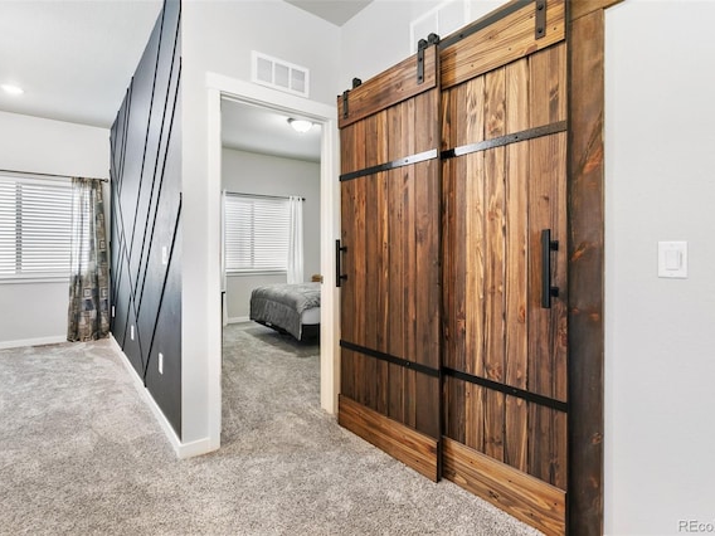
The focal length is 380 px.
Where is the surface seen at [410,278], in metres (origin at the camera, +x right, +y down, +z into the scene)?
(0.29, 0.06, 2.05)

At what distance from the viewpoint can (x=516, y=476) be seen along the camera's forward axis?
5.42 feet

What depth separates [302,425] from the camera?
2550 mm

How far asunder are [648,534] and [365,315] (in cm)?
155

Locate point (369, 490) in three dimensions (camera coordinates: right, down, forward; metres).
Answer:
(0.06, 1.08, 1.84)

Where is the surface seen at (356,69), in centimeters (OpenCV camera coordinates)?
(0, -135, 259)

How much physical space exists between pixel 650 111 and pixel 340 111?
5.76 feet

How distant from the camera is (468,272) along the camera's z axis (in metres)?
1.85

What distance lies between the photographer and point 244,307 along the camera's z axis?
6447mm

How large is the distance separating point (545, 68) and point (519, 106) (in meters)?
0.16

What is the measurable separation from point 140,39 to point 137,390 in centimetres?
288

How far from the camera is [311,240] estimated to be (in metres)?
7.02

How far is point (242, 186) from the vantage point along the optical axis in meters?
6.29

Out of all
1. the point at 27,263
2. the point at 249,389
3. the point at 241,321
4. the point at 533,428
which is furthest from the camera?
the point at 241,321

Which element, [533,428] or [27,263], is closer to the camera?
[533,428]

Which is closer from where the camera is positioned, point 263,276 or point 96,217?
point 96,217

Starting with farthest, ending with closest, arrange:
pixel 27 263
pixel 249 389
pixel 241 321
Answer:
pixel 241 321 → pixel 27 263 → pixel 249 389

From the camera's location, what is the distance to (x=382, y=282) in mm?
2235

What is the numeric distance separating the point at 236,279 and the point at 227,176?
1.70 meters

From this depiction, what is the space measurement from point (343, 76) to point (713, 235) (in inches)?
92.0

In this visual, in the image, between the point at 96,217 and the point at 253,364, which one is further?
the point at 96,217

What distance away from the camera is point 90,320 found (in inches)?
196

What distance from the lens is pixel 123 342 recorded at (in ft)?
13.3
